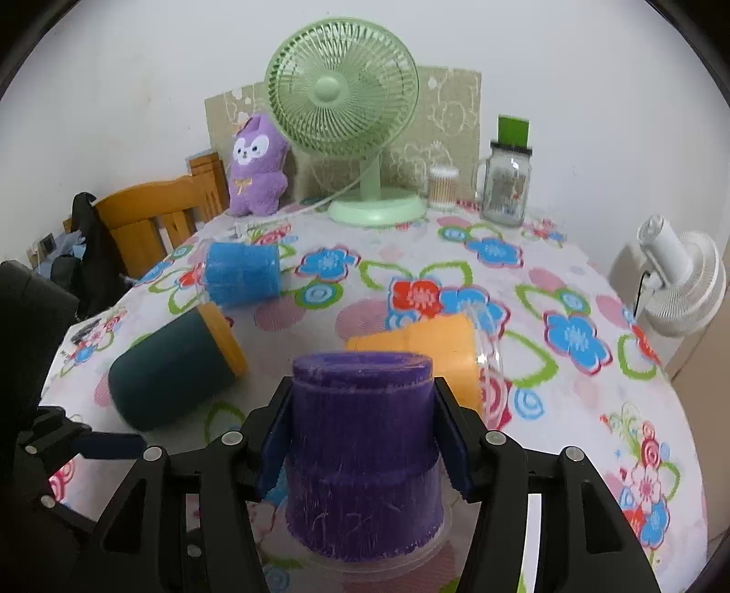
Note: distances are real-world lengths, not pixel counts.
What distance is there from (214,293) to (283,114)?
10.57 inches

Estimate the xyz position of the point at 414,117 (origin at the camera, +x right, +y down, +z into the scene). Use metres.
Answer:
(0.099, -0.377, 0.444)

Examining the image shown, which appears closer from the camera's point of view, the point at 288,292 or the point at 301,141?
the point at 288,292

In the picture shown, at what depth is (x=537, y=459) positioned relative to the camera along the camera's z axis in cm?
6.6

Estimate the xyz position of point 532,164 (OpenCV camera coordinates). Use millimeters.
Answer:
(355, -309, 451)

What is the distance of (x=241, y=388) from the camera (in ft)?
0.643

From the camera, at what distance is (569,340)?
0.692 feet

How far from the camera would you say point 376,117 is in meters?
0.289

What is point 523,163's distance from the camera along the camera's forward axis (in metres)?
0.340

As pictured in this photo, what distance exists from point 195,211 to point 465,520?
2.653 feet

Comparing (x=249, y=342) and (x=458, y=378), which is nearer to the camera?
(x=458, y=378)

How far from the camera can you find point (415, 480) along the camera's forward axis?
81mm

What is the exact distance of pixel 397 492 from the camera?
0.251 ft

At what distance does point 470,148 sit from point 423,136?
0.097m

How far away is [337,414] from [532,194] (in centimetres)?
62.5

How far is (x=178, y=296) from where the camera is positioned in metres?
0.305

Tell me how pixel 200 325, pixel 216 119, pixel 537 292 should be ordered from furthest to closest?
pixel 216 119, pixel 537 292, pixel 200 325
